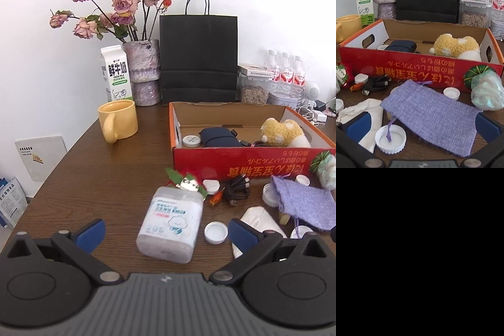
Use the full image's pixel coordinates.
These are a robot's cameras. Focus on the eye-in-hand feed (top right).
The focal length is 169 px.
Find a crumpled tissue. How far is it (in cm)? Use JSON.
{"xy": [376, 112], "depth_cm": 25.0}
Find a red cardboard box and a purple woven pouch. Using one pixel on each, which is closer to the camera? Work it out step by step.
Red cardboard box: pixel (421, 67), depth ~ 29.8 cm
Purple woven pouch: pixel (435, 114), depth ~ 25.2 cm
Comparison: 25.2 < 29.8
Closer: purple woven pouch
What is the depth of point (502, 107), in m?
0.242
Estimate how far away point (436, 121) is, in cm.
24.2
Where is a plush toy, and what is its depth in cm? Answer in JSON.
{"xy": [456, 46], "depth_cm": 34.6}
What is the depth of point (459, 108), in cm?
26.8
